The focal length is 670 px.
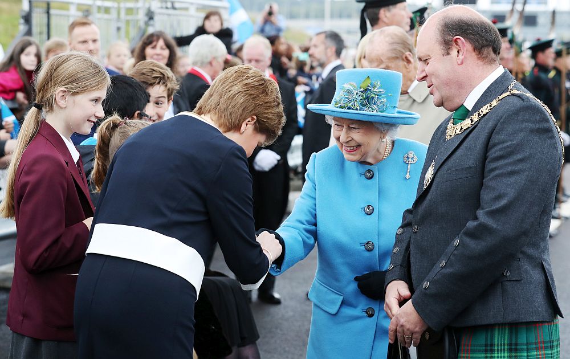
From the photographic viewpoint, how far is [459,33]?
2.22 metres

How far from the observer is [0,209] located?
2848 millimetres

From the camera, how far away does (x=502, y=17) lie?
2977 cm

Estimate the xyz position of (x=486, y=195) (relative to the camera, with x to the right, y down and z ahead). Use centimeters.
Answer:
(62, 5, 205)

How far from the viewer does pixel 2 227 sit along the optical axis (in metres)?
5.02

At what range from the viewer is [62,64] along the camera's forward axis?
278cm

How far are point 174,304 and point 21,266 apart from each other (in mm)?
857

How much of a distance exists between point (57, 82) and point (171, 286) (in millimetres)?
1108

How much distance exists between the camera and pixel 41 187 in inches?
97.2

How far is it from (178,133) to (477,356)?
4.03ft

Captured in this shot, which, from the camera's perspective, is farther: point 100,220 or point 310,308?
point 310,308

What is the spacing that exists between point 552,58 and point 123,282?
10.3 metres

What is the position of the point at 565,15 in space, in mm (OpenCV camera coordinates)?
(18069, -10569, 42906)

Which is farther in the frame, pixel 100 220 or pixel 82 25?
pixel 82 25

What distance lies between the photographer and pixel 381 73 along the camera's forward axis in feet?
9.25

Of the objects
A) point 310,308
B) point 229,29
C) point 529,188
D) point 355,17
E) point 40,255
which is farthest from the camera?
point 355,17

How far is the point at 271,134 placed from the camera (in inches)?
99.0

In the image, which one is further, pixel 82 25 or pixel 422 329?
pixel 82 25

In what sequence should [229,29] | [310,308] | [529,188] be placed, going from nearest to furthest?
1. [529,188]
2. [310,308]
3. [229,29]

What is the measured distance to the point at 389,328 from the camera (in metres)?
2.49

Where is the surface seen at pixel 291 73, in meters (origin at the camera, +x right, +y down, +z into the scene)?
(0.11, -1.71, 10.69)

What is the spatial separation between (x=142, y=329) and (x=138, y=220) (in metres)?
0.35

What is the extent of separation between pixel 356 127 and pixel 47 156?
1.24 m
